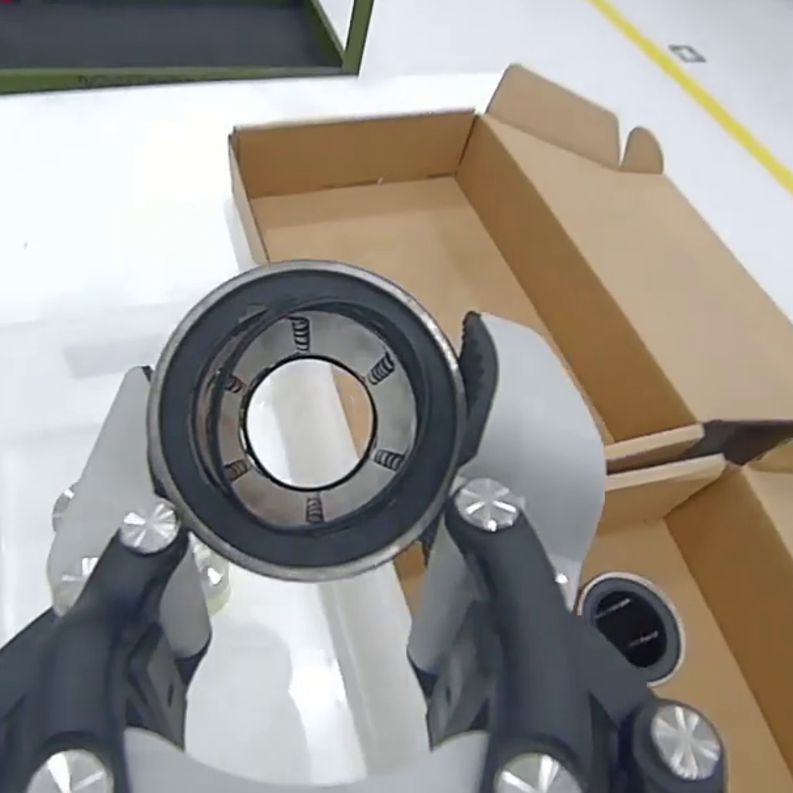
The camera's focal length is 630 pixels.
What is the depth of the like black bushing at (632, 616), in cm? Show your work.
Physical size ≈ 5.1 cm
Edge pixels: (594, 578), (678, 662)
Apparent size = √((678 − 594)² + (662 − 578)²) = 119 px
Depth = focal length × physical size / apparent size = 630 × 5.1 / 119 = 27.0 cm
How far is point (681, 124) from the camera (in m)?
1.895
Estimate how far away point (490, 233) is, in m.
0.529
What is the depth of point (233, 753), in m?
0.301
